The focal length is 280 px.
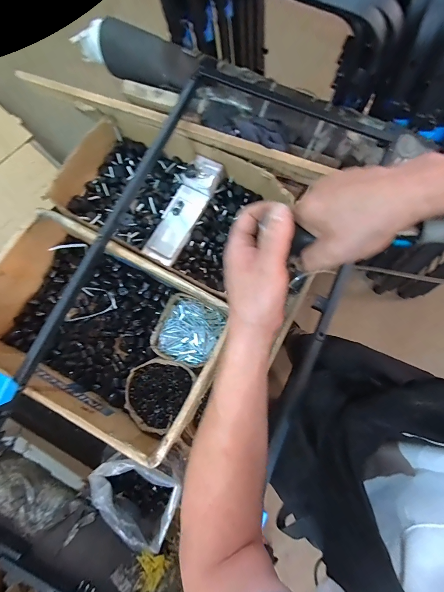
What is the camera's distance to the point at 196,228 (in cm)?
74.8

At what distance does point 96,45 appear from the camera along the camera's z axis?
30.53 inches

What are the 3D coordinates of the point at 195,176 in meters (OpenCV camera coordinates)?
(-0.067, -0.306, 0.724)

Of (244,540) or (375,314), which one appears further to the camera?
(375,314)

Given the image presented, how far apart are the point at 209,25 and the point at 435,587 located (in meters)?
1.122

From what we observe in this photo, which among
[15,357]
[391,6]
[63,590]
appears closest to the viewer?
[63,590]

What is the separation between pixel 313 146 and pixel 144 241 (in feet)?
1.611

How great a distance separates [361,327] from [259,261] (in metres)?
1.474

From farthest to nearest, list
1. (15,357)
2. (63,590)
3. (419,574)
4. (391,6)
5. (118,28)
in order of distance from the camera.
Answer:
(118,28) → (15,357) → (391,6) → (63,590) → (419,574)

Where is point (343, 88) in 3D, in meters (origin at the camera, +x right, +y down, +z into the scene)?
(0.277, -0.471, 0.642)

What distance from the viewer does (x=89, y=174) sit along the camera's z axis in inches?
30.23

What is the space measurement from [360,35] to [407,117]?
24.7 centimetres

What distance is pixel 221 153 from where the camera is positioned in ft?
2.330

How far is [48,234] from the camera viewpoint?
69.8cm

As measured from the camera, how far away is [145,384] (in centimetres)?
66.3

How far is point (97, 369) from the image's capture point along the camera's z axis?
71.6 centimetres

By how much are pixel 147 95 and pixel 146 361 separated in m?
0.714

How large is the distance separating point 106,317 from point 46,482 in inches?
14.25

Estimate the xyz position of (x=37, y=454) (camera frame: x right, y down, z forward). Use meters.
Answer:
(-0.563, 0.485, 0.864)

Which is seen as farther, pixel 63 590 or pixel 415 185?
pixel 63 590

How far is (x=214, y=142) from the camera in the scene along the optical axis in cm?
69.2

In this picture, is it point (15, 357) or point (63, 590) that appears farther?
point (15, 357)

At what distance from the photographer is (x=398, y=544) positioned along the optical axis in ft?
0.727
